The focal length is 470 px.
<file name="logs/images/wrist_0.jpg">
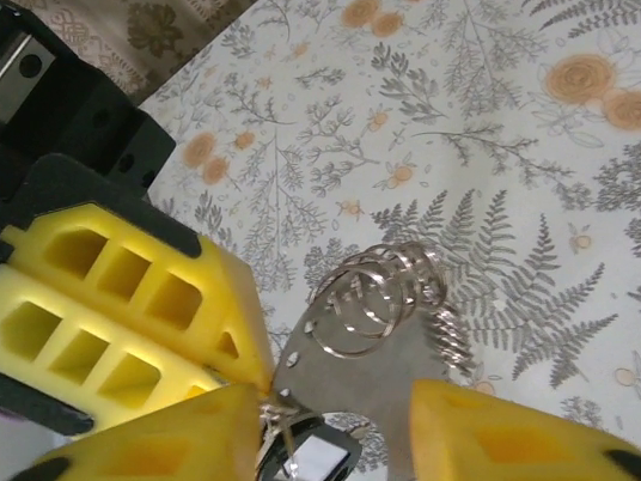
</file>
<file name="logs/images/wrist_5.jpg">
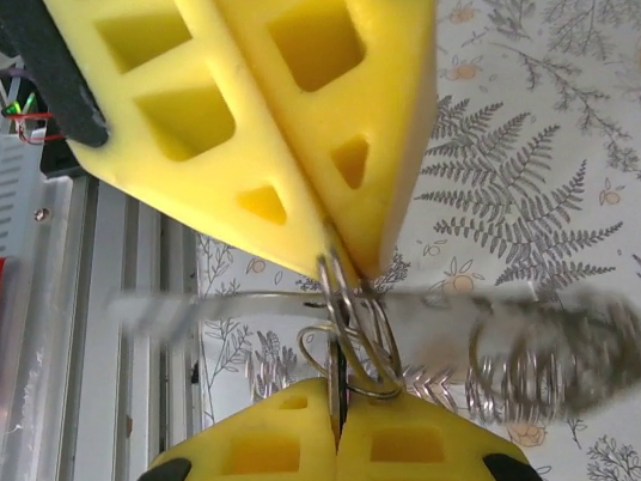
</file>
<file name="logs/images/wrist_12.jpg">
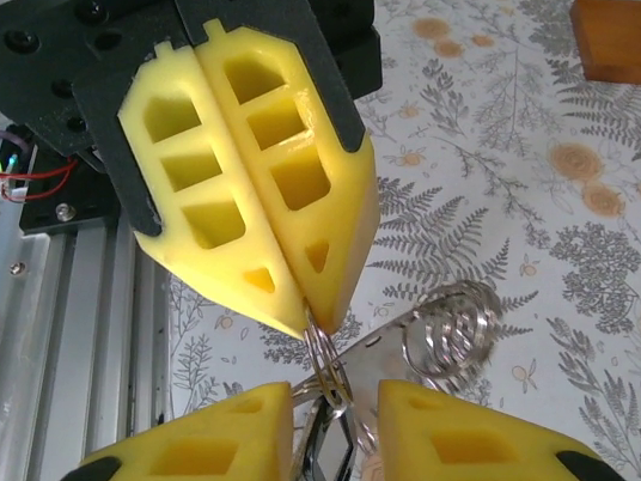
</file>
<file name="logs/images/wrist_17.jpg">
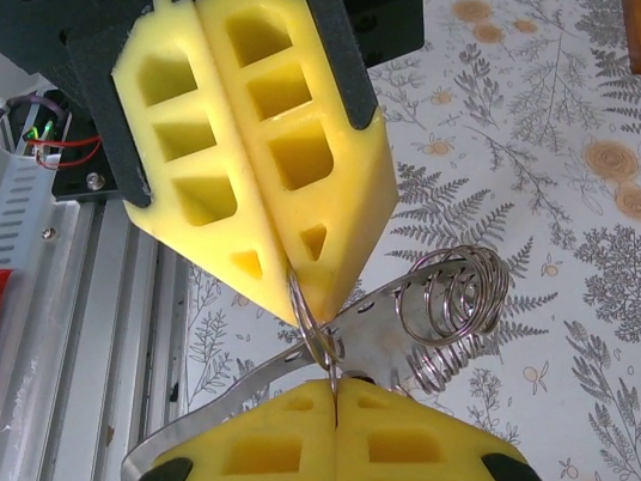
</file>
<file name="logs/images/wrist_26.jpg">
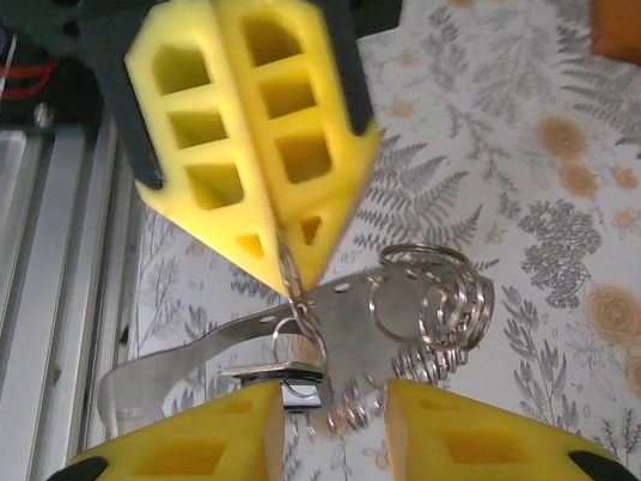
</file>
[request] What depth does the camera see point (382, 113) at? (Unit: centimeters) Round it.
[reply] 37 cm.
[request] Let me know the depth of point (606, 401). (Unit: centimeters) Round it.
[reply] About 28 cm from the camera.
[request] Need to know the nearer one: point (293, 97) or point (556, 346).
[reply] Point (293, 97), by the look of it.
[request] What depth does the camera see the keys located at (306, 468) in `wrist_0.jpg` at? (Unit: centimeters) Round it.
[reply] It's roughly 12 cm from the lens.
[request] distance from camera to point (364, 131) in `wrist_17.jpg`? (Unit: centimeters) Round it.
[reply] 8 cm, roughly.
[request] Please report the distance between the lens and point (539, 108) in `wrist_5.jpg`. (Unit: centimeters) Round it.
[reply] 29 cm, roughly.
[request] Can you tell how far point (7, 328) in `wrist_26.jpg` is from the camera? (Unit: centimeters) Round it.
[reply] Roughly 28 cm from the viewpoint.
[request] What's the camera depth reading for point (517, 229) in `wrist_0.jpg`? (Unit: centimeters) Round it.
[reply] 28 cm or so.
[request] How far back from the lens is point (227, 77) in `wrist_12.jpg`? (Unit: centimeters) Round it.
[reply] Roughly 10 cm from the viewpoint.
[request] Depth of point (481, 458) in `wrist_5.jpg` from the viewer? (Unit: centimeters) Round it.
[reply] Close to 6 cm.
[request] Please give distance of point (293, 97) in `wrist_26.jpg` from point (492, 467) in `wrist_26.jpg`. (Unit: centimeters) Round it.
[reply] About 7 cm.
